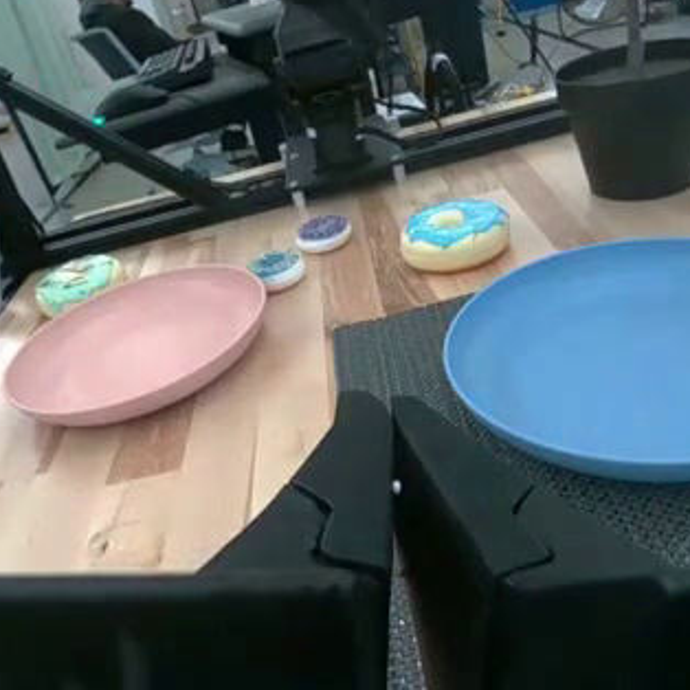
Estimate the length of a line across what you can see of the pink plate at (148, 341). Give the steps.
Physical span ≈ 18.6 cm
Edges: (11, 402), (265, 293)
Span in the image = √((265 - 11)² + (402 - 293)²) = 276 px
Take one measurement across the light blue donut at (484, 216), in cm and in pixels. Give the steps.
Physical span ≈ 7.0 cm
Edges: (410, 238), (496, 205)
Span in the image = √((496 - 410)² + (238 - 205)²) = 92 px
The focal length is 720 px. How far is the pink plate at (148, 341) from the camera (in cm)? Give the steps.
Depth = focal length × physical span / span in the image = 720 × 18.6 / 276 = 48.5 cm
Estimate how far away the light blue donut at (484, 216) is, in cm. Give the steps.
Depth = focal length × physical span / span in the image = 720 × 7.0 / 92 = 54.8 cm
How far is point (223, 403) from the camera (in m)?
0.442
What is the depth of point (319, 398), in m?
0.422
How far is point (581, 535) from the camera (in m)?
0.064
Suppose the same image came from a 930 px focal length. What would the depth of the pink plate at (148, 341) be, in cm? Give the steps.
Depth = focal length × physical span / span in the image = 930 × 18.6 / 276 = 62.7 cm
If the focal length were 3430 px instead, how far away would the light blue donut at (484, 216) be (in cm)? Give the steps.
Depth = focal length × physical span / span in the image = 3430 × 7.0 / 92 = 261.0 cm
